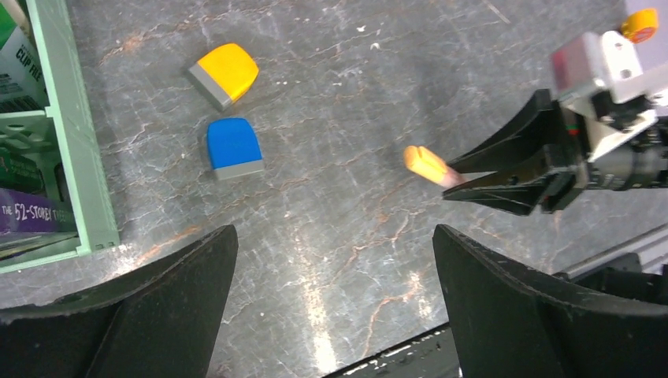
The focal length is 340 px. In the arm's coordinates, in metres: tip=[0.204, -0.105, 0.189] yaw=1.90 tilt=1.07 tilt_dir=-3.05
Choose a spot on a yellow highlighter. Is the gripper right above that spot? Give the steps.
Yellow highlighter: pixel (226, 70)
Spot straight below the gripper: (258, 235)
Gap right in the picture ~ -0.037 m
Gap up in the picture ~ 0.144 m
Picture right, in the arm's axes = (cos(yaw), sin(yaw)) = (cos(1.90), sin(1.90)) = (-0.323, 0.946)
Picture up, in the arm's axes = (-sin(yaw), cos(yaw)) = (-0.946, -0.323)
Move = gap right * picture right + gap up * picture up = -0.037 * (-0.323, 0.946) + 0.144 * (-0.946, -0.323) = (-0.124, -0.082) m
New position = tip + move = (0.204, -0.105) + (-0.124, -0.082) = (0.080, -0.187) m
Distance to move = sqrt((-0.124)**2 + (-0.082)**2) = 0.149 m
Lined up (within 0.02 m)? 0.149 >= 0.02, so no
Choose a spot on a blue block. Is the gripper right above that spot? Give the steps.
Blue block: pixel (235, 153)
Spot straight below the gripper: (258, 235)
Gap right in the picture ~ -0.027 m
Gap up in the picture ~ 0.069 m
Picture right, in the arm's axes = (cos(yaw), sin(yaw)) = (cos(1.90), sin(1.90)) = (-0.323, 0.946)
Picture up, in the arm's axes = (-sin(yaw), cos(yaw)) = (-0.946, -0.323)
Move = gap right * picture right + gap up * picture up = -0.027 * (-0.323, 0.946) + 0.069 * (-0.946, -0.323) = (-0.057, -0.048) m
New position = tip + move = (0.204, -0.105) + (-0.057, -0.048) = (0.147, -0.153) m
Distance to move = sqrt((-0.057)**2 + (-0.048)**2) = 0.075 m
Lined up (within 0.02 m)? 0.075 >= 0.02, so no
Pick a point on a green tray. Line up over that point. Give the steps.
Green tray: pixel (45, 138)
Spot straight below the gripper: (258, 235)
Gap right in the picture ~ -0.151 m
Gap up in the picture ~ 0.064 m
Picture right, in the arm's axes = (cos(yaw), sin(yaw)) = (cos(1.90), sin(1.90)) = (-0.323, 0.946)
Picture up, in the arm's axes = (-sin(yaw), cos(yaw)) = (-0.946, -0.323)
Move = gap right * picture right + gap up * picture up = -0.151 * (-0.323, 0.946) + 0.064 * (-0.946, -0.323) = (-0.012, -0.164) m
New position = tip + move = (0.204, -0.105) + (-0.012, -0.164) = (0.192, -0.269) m
Distance to move = sqrt((-0.012)**2 + (-0.164)**2) = 0.164 m
Lined up to begin with (within 0.02 m)? 0.164 >= 0.02, so no
